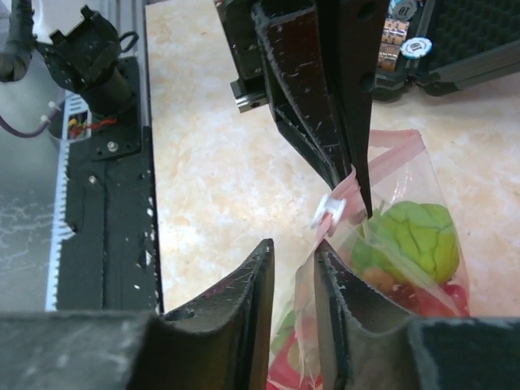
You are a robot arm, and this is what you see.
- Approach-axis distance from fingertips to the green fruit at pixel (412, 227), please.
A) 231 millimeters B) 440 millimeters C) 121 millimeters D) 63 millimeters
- D
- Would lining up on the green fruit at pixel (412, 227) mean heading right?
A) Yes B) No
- A
